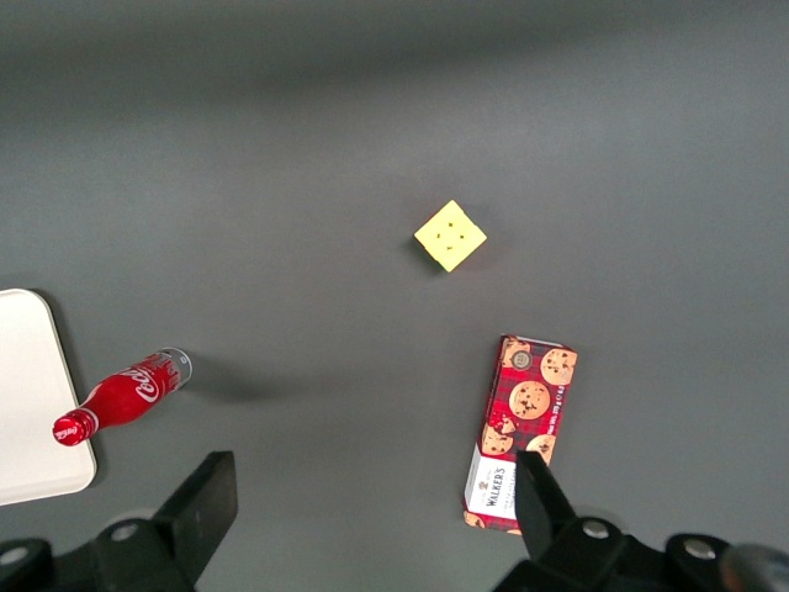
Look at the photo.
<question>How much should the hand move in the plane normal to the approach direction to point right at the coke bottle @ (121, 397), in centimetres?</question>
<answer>26.5 cm left, then 8.5 cm down</answer>
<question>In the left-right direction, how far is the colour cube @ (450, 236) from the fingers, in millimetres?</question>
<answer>62 mm right</answer>
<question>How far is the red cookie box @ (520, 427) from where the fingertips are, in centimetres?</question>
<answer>44.6 cm</answer>
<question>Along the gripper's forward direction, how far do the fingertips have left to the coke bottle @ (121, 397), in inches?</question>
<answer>11.7 in</answer>
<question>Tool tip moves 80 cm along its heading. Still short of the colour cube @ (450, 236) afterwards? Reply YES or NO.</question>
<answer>NO</answer>
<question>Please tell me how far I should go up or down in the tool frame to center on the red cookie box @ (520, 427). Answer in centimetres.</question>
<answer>15.3 cm down</answer>
